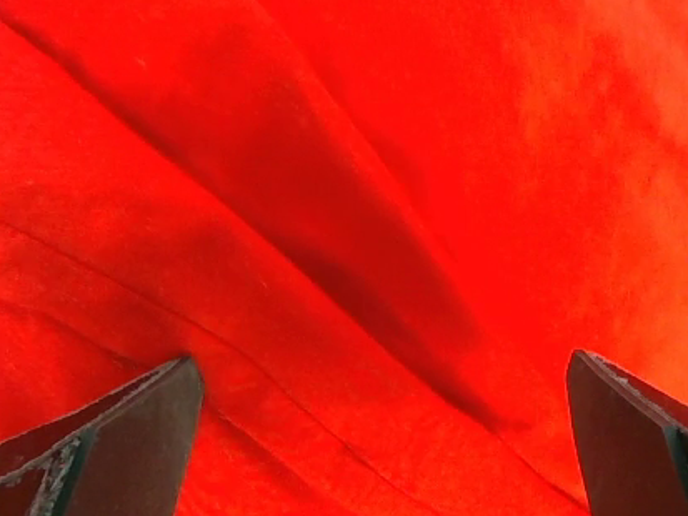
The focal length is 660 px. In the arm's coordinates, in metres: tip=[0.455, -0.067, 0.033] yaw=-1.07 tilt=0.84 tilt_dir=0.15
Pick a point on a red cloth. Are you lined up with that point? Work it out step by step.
Red cloth: pixel (368, 148)
Going straight down, the gripper lands at: (352, 356)
Error right in the picture ≈ 0.005 m
Error up in the picture ≈ 0.052 m
Picture right, in the arm's axes = (cos(yaw), sin(yaw)) = (cos(-1.07), sin(-1.07)) = (0.480, -0.877)
Picture up, in the arm's axes = (-sin(yaw), cos(yaw)) = (0.877, 0.480)
Move = error right × picture right + error up × picture up = 0.005 × (0.480, -0.877) + 0.052 × (0.877, 0.480) = (0.048, 0.021) m
New position = tip + move = (0.455, -0.067) + (0.048, 0.021) = (0.503, -0.046) m
Distance to move = √(0.048² + 0.021²) = 0.052 m
Lined up (within 0.02 m)? 0.052 ≥ 0.02, so no
